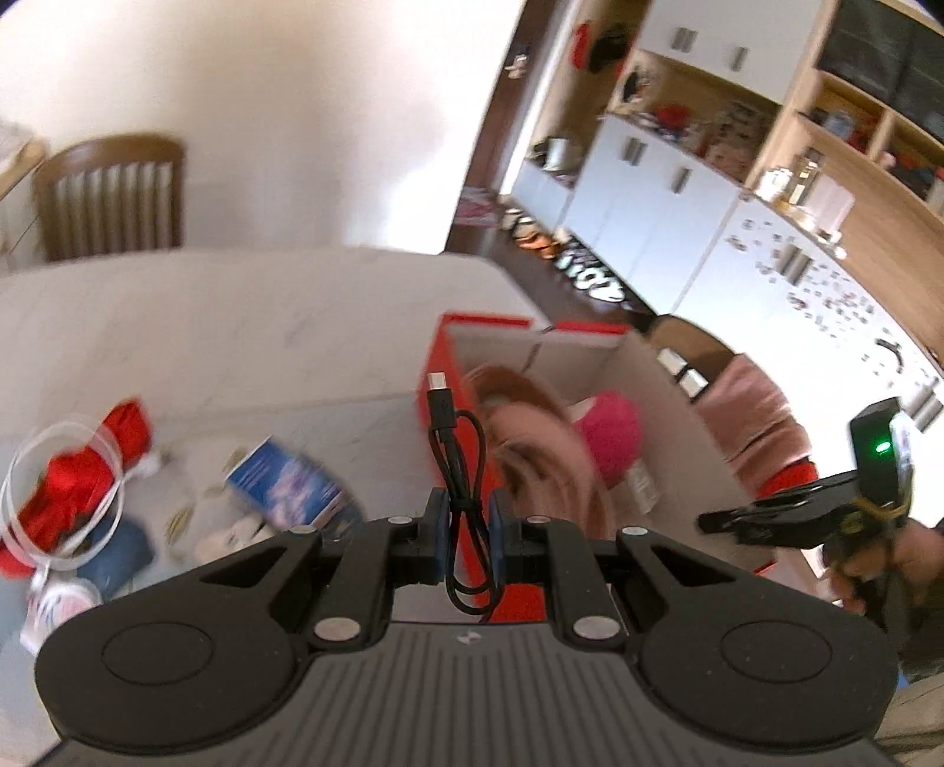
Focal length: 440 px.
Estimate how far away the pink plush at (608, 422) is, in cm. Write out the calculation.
True size: about 7.3 cm
Edges: (594, 395), (631, 468)
Size in pixels = sqrt((631 - 594)^2 + (468 - 395)^2) = 82 px
Depth = focal length * true size / size in pixels = 440 * 7.3 / 82 = 39.2 cm
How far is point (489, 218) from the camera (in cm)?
283.9
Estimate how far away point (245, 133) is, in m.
0.927
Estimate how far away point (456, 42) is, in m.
0.962
